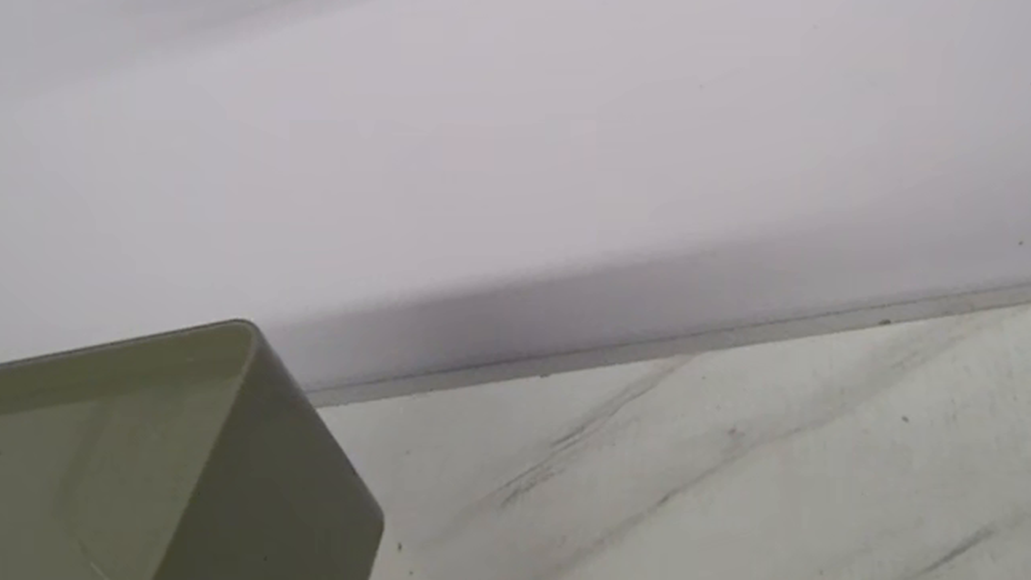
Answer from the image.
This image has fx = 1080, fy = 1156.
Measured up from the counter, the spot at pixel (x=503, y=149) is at 10.6 centimeters.
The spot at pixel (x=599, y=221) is 5.9 centimeters above the counter.
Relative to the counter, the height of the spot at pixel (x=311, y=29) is 18.3 centimeters.
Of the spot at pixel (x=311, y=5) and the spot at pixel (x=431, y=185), the spot at pixel (x=311, y=5) is higher.
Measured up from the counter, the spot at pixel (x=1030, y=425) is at 0.0 centimeters.
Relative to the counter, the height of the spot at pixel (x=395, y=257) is 6.1 centimeters.
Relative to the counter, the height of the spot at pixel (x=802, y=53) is 11.9 centimeters.
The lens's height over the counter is 35.9 centimeters.
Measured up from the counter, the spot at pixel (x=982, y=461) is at 0.0 centimeters.
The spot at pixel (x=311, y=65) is 16.8 centimeters above the counter.
